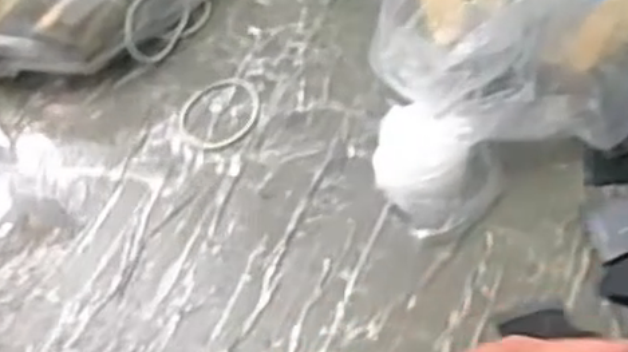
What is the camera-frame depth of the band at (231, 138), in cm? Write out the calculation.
Edge pixels: (179, 115), (260, 115)
Physical span across the line of sight ≈ 4.8 cm
Apparent span = 260 − 179 = 81 px
Focal length ≈ 900 px
Depth = focal length × physical span / apparent span = 900 × 4.8 / 81 = 53.3 cm
